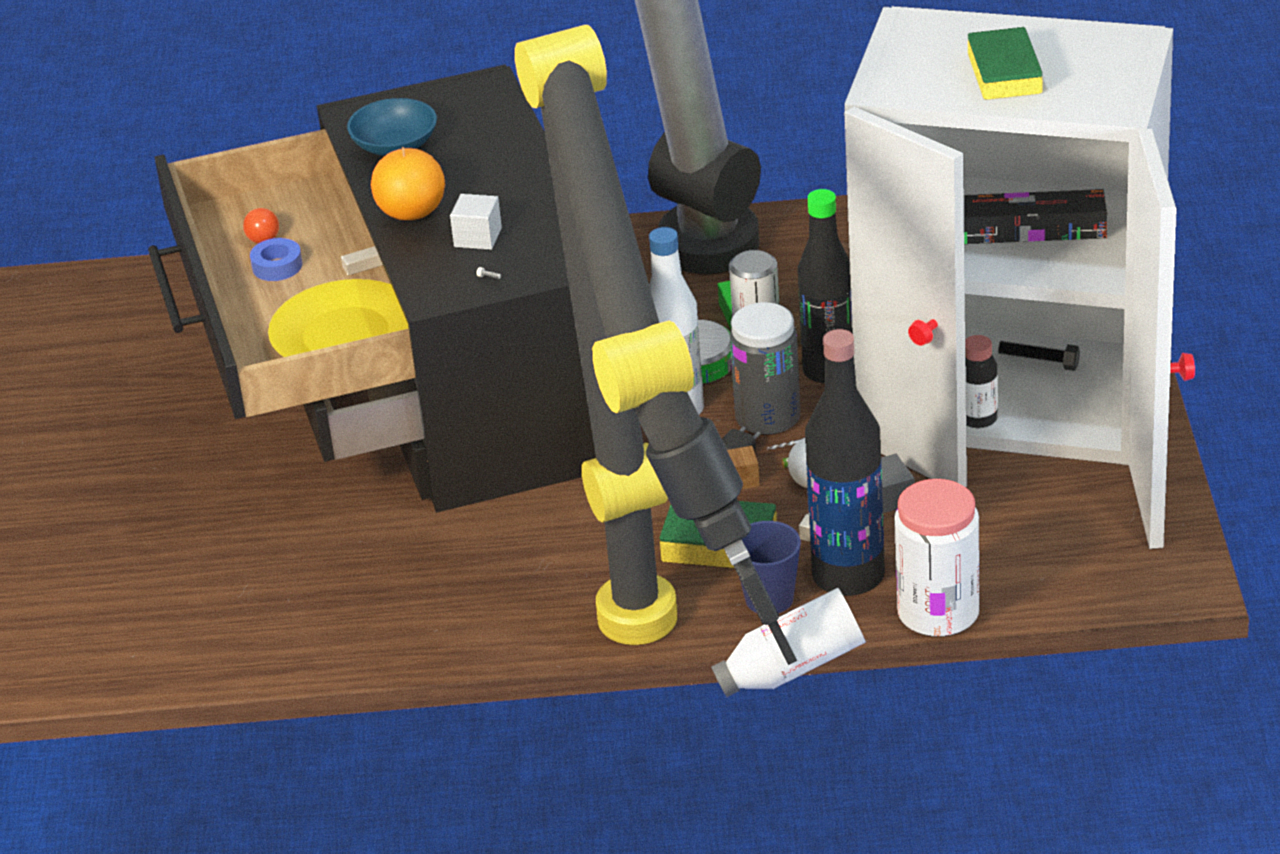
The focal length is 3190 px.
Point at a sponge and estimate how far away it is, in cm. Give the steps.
Position in the image: (1004, 63)
Edges: (972, 66), (1037, 59)
Apparent size = √((1037 - 972)² + (66 - 59)²) = 65 px
Physical size ≈ 6.6 cm
Depth = focal length × physical size / apparent size = 3190 × 6.6 / 65 = 323.9 cm
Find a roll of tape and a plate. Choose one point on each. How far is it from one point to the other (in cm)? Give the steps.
Roll of tape: pixel (277, 266), depth ≈ 349.2 cm
Plate: pixel (335, 316), depth ≈ 343.5 cm
Gap in the image plane ≈ 8.9 cm
Depth gap = 349.2 - 343.5 = 5.7 cm
Straight-line distance = √(gap in the image plane² + depth gap²) = √(8.9² + 5.7²) = 10.6 cm
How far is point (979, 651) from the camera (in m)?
3.23
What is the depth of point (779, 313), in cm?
345.6
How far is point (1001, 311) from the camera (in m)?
3.58
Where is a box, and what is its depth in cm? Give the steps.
Position in the image: (1035, 216)
Edges: (1034, 192), (1036, 240)
Apparent size = √((1036 - 1034)² + (240 - 192)²) = 48 px
Physical size ≈ 5.2 cm
Depth = focal length × physical size / apparent size = 3190 × 5.2 / 48 = 345.6 cm
